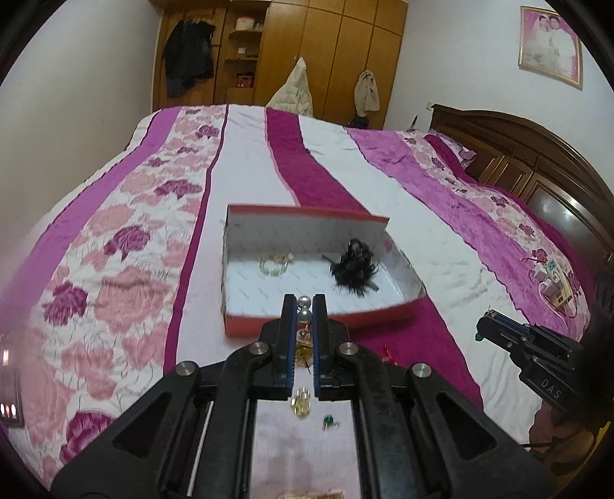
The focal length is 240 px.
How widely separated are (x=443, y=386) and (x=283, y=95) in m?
2.594

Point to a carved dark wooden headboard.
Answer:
[537,161]

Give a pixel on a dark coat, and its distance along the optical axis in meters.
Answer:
[188, 58], 1.887 meters

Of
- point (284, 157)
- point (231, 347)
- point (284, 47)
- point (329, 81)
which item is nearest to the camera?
point (231, 347)

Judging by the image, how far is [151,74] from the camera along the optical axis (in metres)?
1.912

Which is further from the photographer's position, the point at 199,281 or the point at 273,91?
the point at 273,91

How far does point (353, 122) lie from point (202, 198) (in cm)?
249.2

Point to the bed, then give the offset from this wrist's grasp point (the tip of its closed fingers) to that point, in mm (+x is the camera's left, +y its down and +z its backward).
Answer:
(337, 150), offset (-164, -483, -919)

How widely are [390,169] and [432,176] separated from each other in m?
0.300

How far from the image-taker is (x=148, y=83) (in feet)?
6.354

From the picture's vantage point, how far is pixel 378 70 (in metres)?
2.126

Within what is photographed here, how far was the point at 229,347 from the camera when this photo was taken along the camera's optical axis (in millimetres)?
242

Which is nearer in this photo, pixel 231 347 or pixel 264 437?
pixel 264 437

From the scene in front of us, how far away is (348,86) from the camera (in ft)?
7.301

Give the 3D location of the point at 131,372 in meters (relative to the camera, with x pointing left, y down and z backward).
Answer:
(0.188, 0.141, -0.179)

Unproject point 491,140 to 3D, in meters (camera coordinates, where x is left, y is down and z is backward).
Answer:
(-1.341, -0.743, -1.151)

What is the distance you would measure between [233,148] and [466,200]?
102.7 cm

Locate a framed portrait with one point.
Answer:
[550,42]

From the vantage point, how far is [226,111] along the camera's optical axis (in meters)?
1.025

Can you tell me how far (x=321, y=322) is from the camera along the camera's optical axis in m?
0.093

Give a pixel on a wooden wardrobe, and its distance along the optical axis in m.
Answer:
(333, 50), 1.920 m

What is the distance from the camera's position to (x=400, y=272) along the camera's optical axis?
0.372 m
